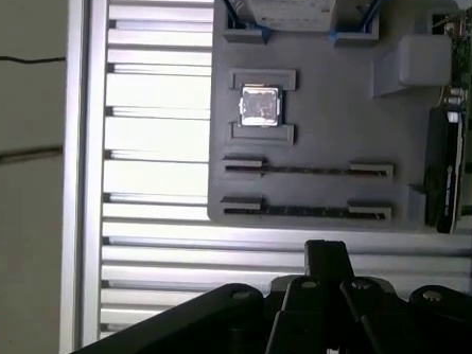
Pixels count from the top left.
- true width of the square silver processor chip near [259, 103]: 0.033 meters
